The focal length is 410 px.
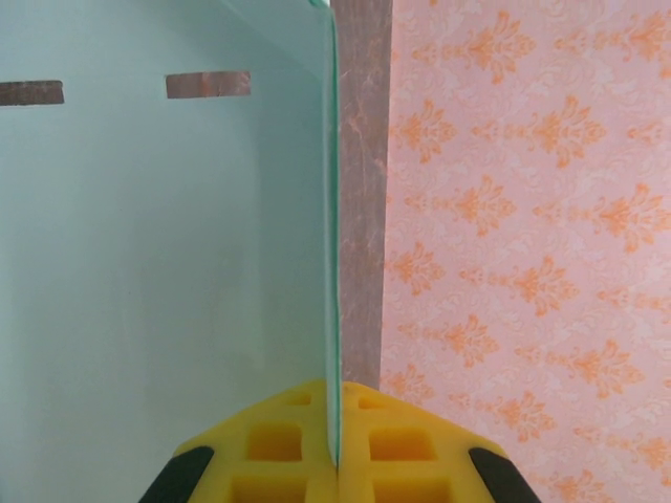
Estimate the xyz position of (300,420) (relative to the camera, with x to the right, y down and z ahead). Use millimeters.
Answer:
(-7, 31, 73)

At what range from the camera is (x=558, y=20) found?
0.340m

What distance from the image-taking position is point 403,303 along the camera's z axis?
0.456 m

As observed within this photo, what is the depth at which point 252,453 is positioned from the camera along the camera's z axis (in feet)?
0.219

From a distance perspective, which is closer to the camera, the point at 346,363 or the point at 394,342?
the point at 346,363

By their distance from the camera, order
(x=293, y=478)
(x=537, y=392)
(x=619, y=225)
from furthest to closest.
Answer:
(x=537, y=392)
(x=619, y=225)
(x=293, y=478)

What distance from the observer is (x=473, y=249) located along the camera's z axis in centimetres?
41.1

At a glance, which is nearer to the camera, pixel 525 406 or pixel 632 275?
pixel 632 275

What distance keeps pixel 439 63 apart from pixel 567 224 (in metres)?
0.191

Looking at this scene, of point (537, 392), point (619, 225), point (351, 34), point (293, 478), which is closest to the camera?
point (293, 478)

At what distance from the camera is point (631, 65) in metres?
0.326

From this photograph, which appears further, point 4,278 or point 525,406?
point 525,406

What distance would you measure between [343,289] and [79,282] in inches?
9.24

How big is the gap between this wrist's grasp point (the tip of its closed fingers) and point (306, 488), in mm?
38

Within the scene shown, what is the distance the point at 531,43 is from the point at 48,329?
398mm

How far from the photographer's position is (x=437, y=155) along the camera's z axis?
405 millimetres

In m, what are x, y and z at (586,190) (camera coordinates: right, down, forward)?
(0.217, -0.051, 0.358)

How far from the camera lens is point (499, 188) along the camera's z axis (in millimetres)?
388

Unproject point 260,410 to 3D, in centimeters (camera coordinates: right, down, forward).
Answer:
(-1.5, 3.0, 7.6)

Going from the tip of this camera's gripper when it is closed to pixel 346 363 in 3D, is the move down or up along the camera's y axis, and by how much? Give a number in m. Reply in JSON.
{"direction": "down", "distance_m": 0.074}

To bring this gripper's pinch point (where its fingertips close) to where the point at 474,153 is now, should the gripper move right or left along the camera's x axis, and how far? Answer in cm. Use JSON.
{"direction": "right", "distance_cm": 12.8}

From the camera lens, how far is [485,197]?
39.5 cm

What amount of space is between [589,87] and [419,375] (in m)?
0.330

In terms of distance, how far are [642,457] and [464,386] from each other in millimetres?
168

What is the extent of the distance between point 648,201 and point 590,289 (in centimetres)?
8.9

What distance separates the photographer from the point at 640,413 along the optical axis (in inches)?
14.85

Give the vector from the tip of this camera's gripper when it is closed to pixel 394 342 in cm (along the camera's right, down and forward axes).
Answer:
(6.3, 7.3, 37.8)
